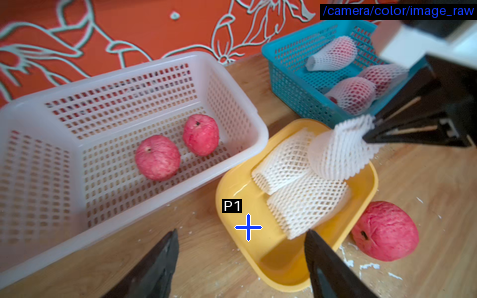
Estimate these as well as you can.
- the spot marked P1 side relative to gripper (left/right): Right.
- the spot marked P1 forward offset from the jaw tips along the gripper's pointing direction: 12cm.
